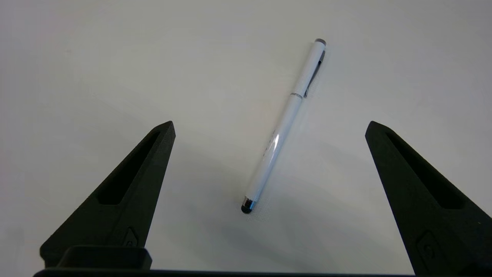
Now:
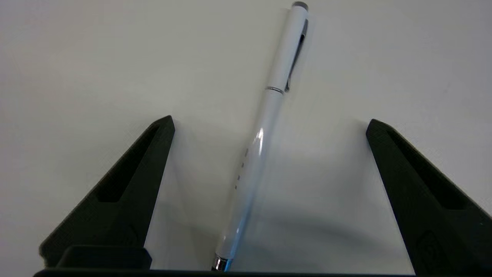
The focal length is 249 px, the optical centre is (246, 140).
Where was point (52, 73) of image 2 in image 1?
[165, 95]
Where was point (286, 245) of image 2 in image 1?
[289, 213]
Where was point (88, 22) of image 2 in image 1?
[188, 68]
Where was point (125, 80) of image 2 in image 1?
[203, 102]
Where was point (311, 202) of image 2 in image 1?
[309, 188]
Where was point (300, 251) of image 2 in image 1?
[298, 219]
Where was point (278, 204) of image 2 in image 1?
[286, 187]
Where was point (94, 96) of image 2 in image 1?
[185, 110]
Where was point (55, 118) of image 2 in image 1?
[163, 120]
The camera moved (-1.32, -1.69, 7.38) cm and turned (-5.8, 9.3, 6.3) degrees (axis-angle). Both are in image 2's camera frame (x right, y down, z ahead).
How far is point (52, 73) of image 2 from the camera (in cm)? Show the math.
Match in image 1: (165, 95)
Lens distortion: small
Without the rotation = (165, 95) rotated by (5.8, -9.3, -6.3) degrees = (108, 77)
Parallax in x = 108 − 52 = 56 px
Pixels from centre = 108 − 246 = -138 px
Depth = (focal length × move right − pixels from centre × move ahead) ÷ parallax = (249 × (-1.32) − (-138) × 7.38) ÷ 56 = (-328.68 − (-1018.44)) ÷ 56 = 689.76 ÷ 56 = 12.3 cm
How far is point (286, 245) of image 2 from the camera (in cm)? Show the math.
Match in image 1: (289, 213)
Lens distortion: small
Without the rotation = (289, 213) rotated by (5.8, -9.3, -6.3) degrees = (254, 183)
Parallax in y = 183 − 245 = -62 px
Pixels from centre = 183 − 140 = 43 px
Depth = (focal length × move down − pixels from centre × move ahead) ÷ parallax = (249 × (-1.69) − 43 × 7.38) ÷ (-62) = (-420.81 − 317.34) ÷ (-62) = -738.15 ÷ (-62) = 11.9 cm
